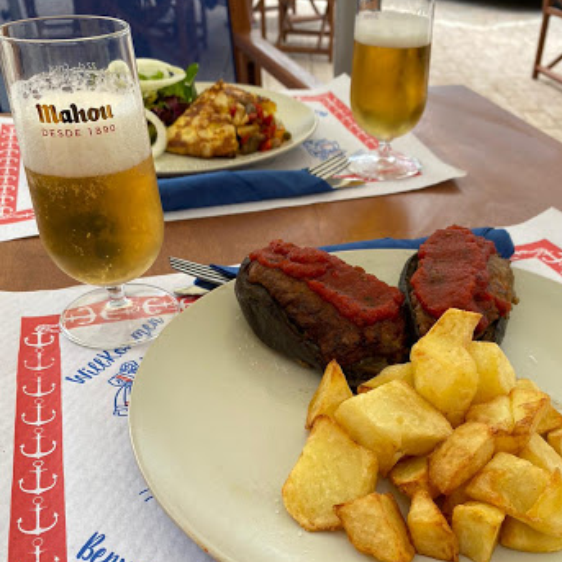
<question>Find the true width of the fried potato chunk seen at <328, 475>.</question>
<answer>~33 millimeters.</answer>
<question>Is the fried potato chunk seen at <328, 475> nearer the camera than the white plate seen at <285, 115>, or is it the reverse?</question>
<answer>The fried potato chunk.</answer>
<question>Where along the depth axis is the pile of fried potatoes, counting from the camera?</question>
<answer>~425 millimeters.</answer>
